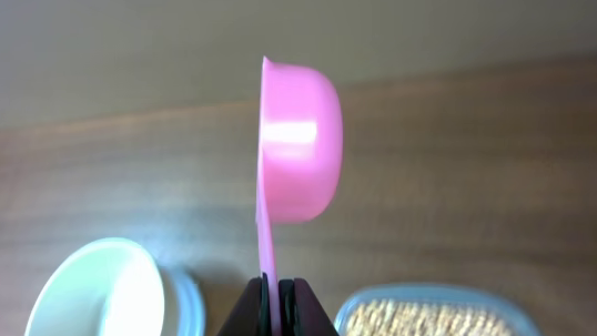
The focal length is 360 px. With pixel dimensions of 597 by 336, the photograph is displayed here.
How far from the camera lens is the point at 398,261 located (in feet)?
1.315

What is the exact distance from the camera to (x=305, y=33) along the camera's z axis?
1.452 feet

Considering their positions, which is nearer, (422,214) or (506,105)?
(422,214)

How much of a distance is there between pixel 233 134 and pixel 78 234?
0.287 m

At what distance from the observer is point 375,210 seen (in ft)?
1.422

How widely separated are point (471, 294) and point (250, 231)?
26.1cm

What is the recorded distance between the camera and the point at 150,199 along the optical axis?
0.530 meters

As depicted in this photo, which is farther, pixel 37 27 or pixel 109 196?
pixel 109 196

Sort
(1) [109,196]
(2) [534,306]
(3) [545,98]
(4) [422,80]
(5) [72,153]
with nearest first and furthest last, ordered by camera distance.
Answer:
(2) [534,306], (3) [545,98], (4) [422,80], (1) [109,196], (5) [72,153]

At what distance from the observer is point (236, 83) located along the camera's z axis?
53.8 cm

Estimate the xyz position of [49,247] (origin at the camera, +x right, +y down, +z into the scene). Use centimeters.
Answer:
(-39.1, 12.5, 54.1)

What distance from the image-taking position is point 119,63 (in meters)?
0.509

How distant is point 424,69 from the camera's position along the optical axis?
48.9 centimetres

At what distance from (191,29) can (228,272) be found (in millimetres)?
308

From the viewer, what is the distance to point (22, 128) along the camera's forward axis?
2.283 feet

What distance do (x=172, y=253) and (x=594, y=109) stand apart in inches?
21.21

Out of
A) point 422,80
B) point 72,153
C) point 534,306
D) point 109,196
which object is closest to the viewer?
point 534,306

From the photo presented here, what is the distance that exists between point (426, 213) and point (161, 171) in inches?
15.10

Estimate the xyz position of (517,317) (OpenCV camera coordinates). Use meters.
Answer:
(0.171, 0.117, 0.290)

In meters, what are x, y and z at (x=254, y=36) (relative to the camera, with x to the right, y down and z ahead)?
(-0.056, -0.166, 0.448)

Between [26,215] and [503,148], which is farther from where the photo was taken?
[26,215]

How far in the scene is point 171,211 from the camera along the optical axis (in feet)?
1.672

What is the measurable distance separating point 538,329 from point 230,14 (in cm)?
45.5
